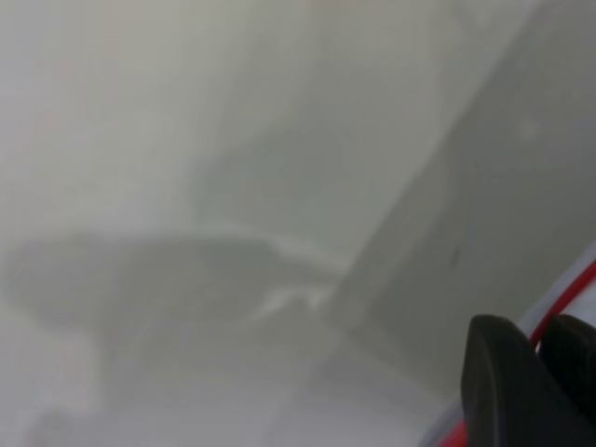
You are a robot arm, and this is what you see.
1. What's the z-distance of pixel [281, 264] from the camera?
~0.192 m.
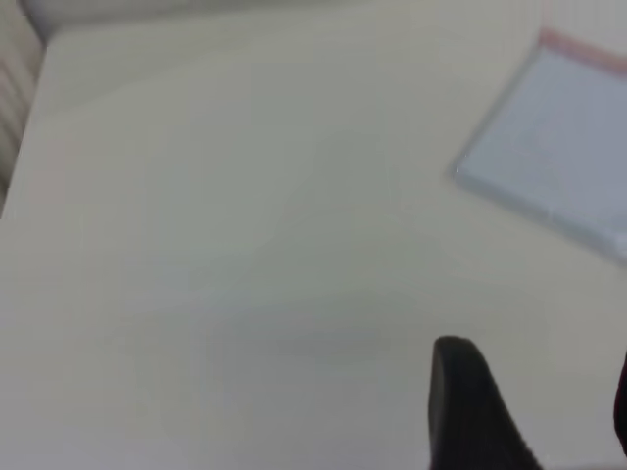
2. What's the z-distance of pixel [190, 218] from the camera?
~0.566 m.
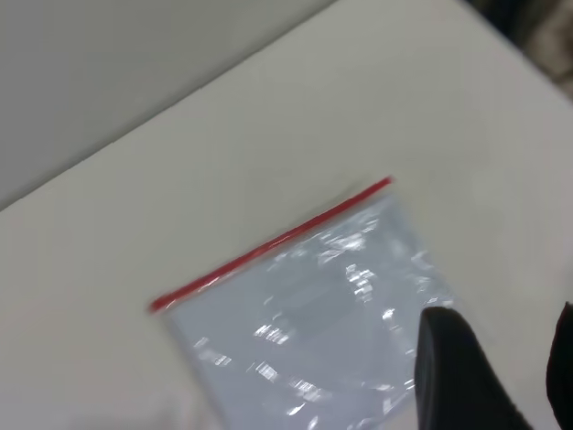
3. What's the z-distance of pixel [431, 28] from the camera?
~0.802 m.
